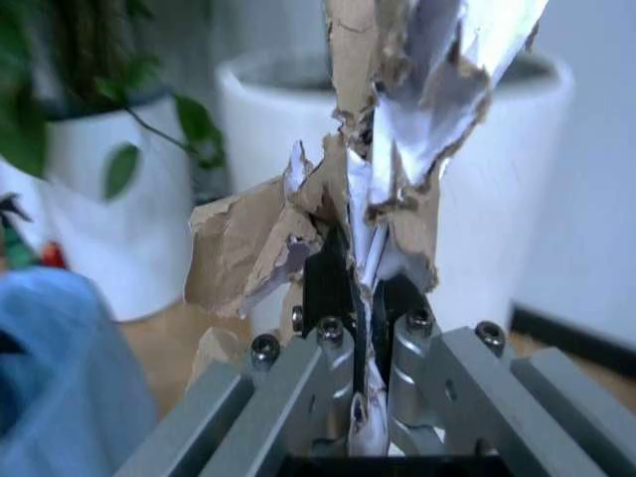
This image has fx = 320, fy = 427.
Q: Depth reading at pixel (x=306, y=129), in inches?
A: 10.2
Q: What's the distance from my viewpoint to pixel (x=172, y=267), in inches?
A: 34.6
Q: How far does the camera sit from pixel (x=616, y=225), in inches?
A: 23.7
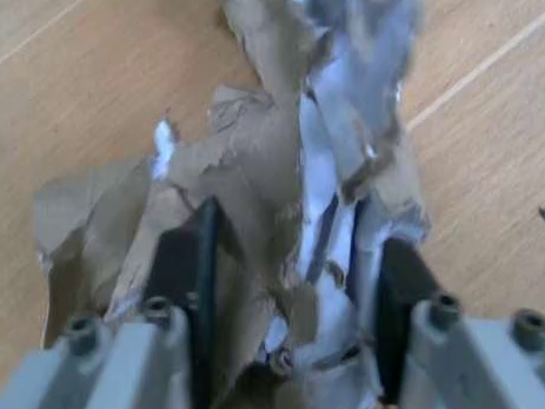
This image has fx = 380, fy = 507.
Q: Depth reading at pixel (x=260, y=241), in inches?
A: 4.9
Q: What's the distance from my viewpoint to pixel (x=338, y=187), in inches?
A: 4.5
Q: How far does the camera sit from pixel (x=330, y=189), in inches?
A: 4.5
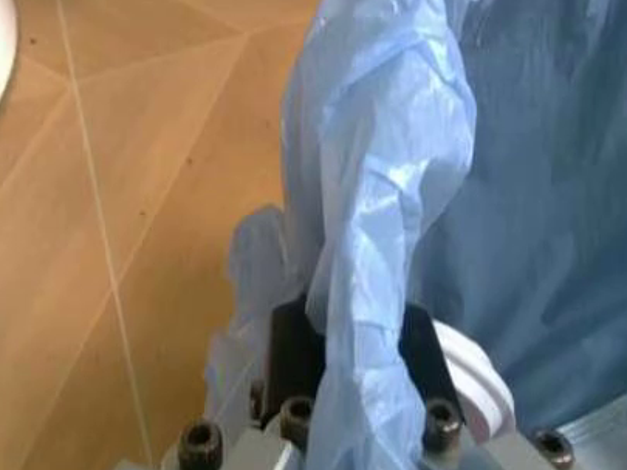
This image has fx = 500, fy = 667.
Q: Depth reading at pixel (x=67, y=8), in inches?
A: 23.0
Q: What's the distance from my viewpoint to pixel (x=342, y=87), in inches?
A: 4.1
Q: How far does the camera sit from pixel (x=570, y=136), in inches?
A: 7.8
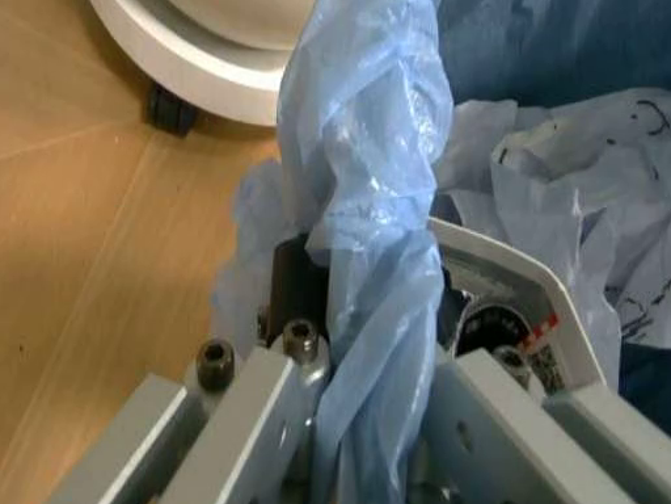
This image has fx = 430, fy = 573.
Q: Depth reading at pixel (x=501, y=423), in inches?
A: 2.9
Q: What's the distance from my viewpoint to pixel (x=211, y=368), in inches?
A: 3.6
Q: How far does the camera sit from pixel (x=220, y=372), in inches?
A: 3.6
